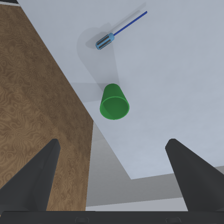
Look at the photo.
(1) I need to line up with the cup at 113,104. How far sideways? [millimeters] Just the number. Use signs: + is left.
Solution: -32
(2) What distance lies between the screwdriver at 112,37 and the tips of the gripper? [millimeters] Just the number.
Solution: 260
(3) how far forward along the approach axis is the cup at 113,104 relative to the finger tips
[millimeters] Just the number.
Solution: 240
